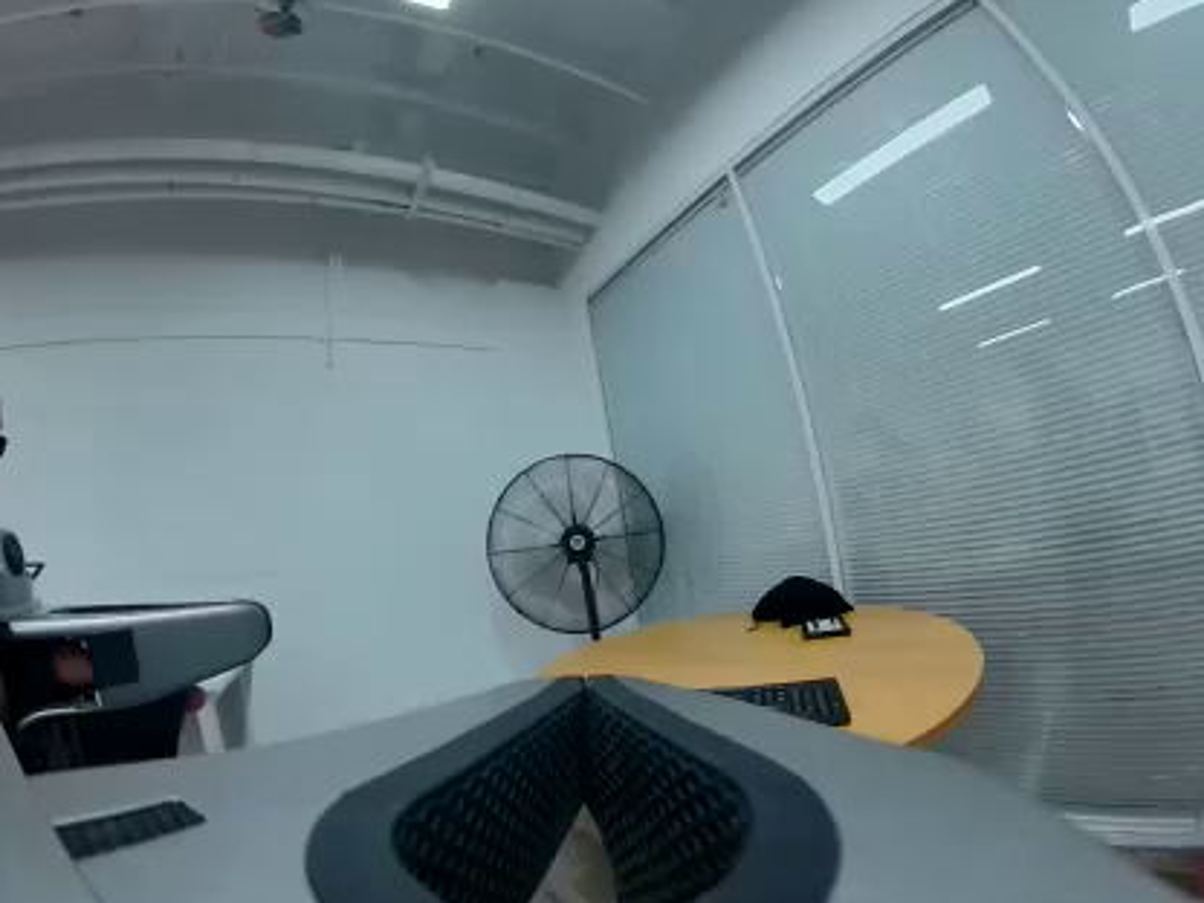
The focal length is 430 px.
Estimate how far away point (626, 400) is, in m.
2.17
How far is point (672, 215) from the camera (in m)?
1.81
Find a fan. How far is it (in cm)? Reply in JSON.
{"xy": [574, 531], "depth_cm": 184.3}
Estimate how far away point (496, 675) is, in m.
1.87
